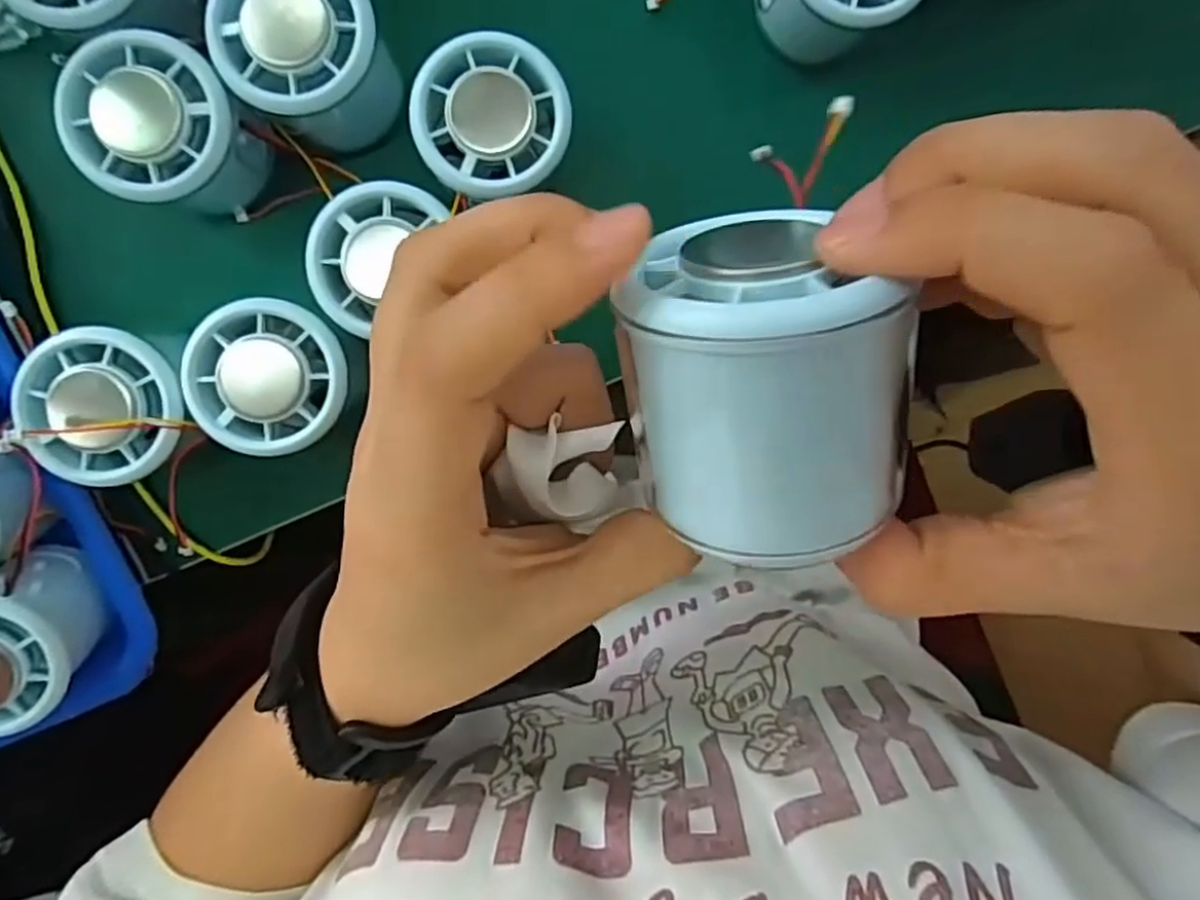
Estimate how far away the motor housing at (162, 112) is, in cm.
27.5
